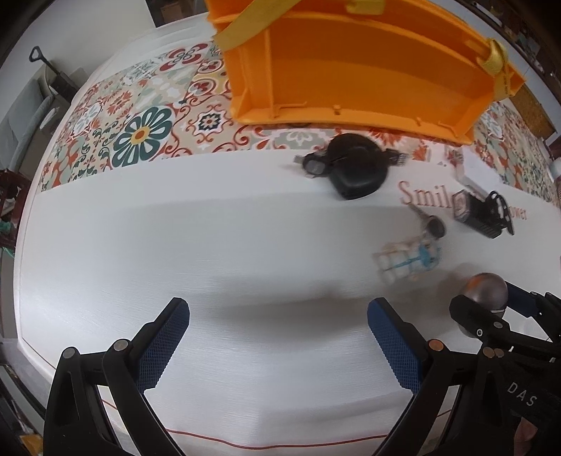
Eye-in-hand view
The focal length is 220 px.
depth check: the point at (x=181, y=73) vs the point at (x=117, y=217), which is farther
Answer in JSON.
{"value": "point at (x=181, y=73)"}
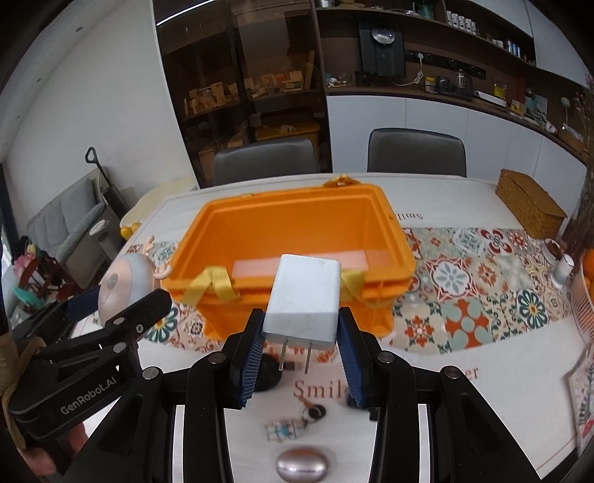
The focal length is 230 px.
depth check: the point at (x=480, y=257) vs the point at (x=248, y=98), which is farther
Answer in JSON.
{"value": "point at (x=248, y=98)"}
